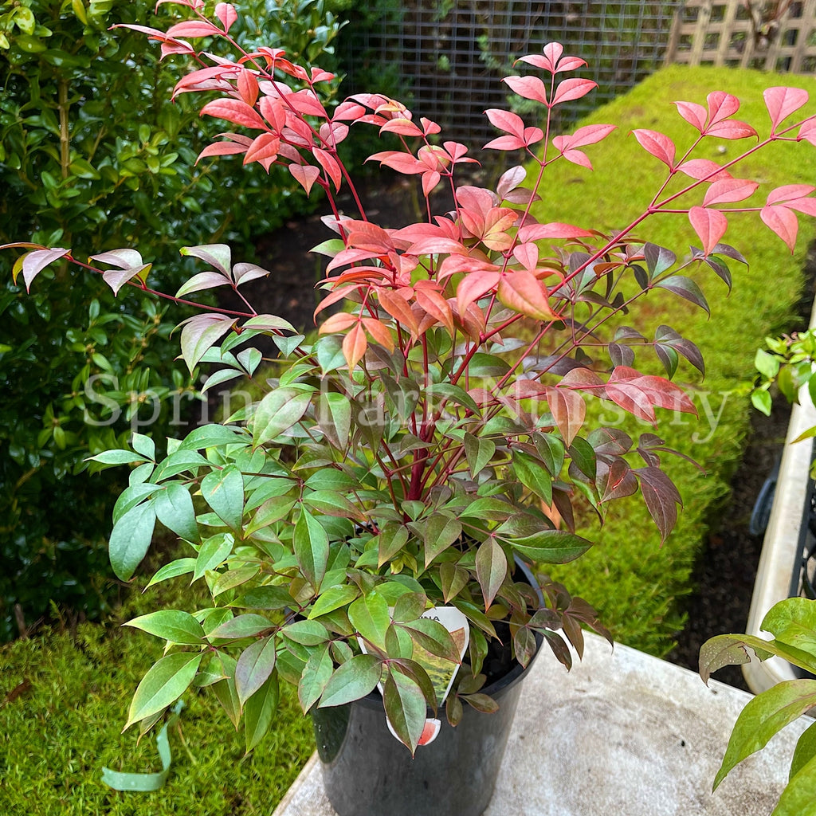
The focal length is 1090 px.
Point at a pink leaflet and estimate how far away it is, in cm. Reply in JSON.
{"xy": [235, 112], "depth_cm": 82.3}
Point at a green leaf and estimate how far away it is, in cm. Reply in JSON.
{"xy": [311, 548], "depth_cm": 83.2}
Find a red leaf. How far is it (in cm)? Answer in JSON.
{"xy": [551, 232], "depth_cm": 80.3}
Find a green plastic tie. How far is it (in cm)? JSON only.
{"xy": [146, 778], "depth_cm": 125.0}
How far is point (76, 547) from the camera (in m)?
1.526
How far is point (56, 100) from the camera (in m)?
1.319
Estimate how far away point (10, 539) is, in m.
1.417
